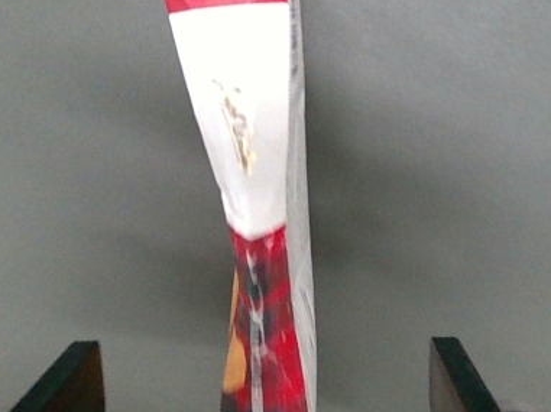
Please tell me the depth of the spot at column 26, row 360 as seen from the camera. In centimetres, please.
36.1 centimetres

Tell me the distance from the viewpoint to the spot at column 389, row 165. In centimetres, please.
29.6 centimetres

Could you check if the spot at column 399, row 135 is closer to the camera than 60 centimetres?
Yes

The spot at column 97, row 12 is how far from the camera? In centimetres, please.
28.5 centimetres

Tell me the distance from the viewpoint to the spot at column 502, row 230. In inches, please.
11.8 inches

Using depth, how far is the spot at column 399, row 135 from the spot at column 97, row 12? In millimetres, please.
168 millimetres

